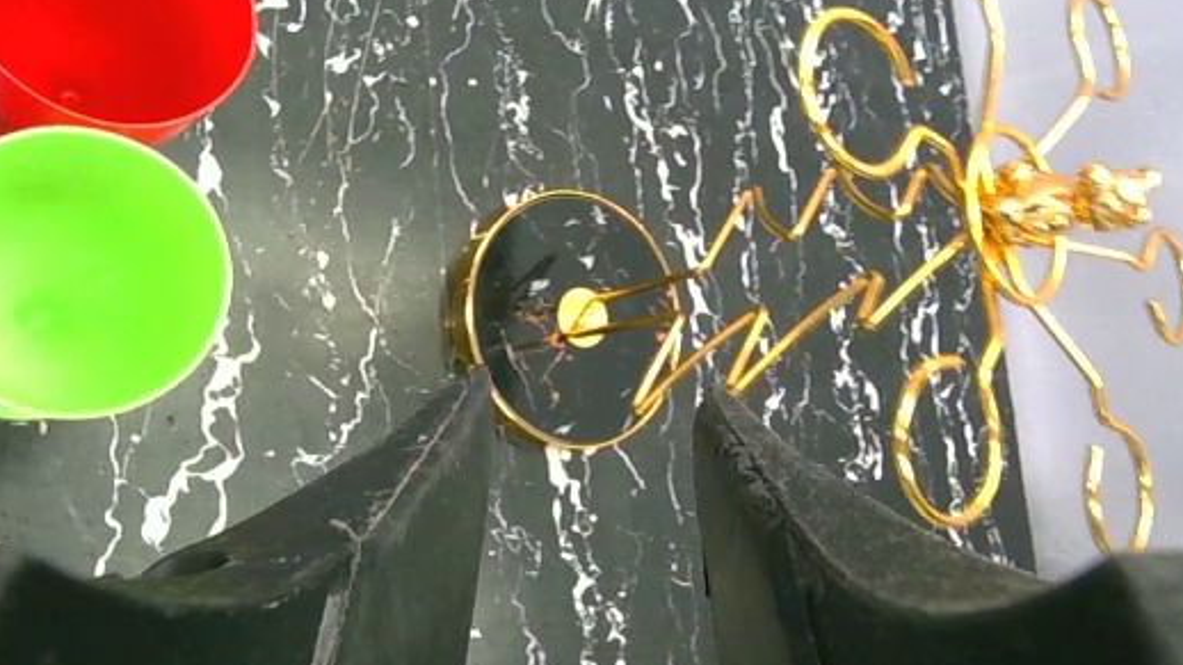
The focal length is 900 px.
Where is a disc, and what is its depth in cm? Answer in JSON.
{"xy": [558, 245], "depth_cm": 53.3}
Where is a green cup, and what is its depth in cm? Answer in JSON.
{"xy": [65, 261], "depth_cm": 32.1}
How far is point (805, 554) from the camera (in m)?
0.077
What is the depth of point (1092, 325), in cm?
82.6
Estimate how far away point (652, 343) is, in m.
0.566
